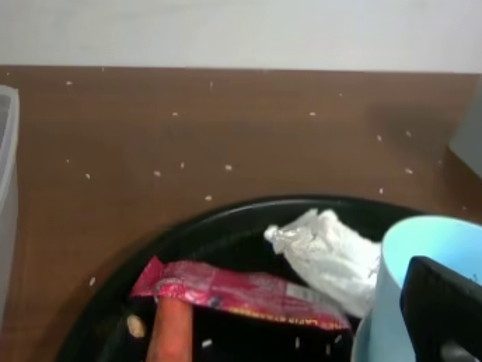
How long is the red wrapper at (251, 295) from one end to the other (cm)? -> 12.1
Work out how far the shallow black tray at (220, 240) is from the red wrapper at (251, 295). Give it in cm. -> 7.5
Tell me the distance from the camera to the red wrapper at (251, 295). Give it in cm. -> 26.4
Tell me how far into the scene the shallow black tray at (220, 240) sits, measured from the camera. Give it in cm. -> 33.7
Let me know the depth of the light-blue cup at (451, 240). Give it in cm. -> 23.5
